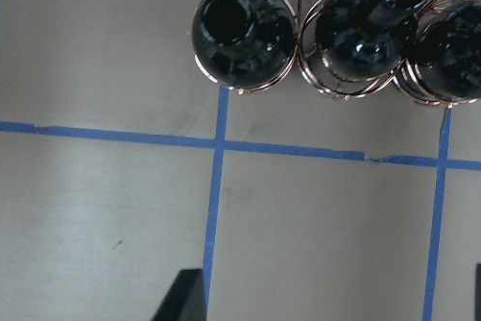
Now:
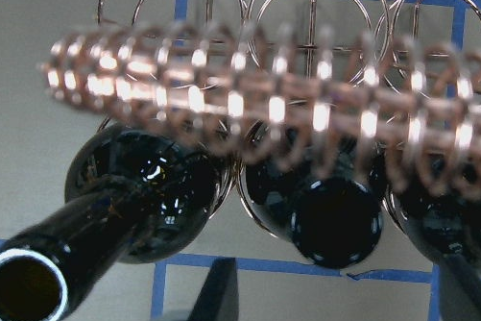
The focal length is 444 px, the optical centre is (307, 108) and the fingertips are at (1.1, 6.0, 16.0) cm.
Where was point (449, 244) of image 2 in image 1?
[462, 72]
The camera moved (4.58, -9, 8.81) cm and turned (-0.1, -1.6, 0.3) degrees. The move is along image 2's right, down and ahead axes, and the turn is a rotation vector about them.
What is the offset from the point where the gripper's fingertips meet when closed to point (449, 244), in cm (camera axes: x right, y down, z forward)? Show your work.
In image 1: (462, 72)
Lens distortion: small
Without the rotation = (462, 72) rotated by (0.1, 1.6, -0.3) degrees = (476, 70)
Disparity in y = 70 - 244 = -174 px
Pixels from centre = 70 - 108 = -38 px
Depth = (focal length · move down - pixels from centre · move ahead) / disparity = (444 · (-9) - (-38) · 8.81) / (-174) = (-3996 - (-334.78)) / (-174) = -3661.22 / (-174) = 21.0 cm
Right of the camera = (x - centre x) · depth / focal length = (449 - 307) · 21.0 / 444 = 6.7 cm
Down from the camera = (y - centre y) · depth / focal length = (244 - 108) · 21.0 / 444 = 6.4 cm
Offset = (right, down, depth) - fingertips = (6.7, 6.4, 21.0) - (1.1, 6.0, 16.0) = (5.6, 0.4, 5.0) cm
Is that point where the fingertips would close? no
